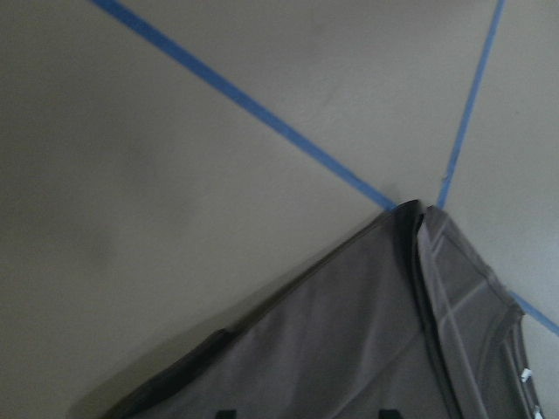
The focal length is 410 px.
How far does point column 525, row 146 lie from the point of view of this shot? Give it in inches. 17.3 inches
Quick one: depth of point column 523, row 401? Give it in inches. 16.6 inches
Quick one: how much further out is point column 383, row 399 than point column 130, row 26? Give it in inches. 3.6 inches
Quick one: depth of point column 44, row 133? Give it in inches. 8.2 inches
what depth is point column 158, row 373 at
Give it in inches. 9.3 inches
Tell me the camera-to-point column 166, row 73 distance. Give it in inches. 9.5 inches
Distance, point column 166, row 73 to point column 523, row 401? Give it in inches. 18.2 inches
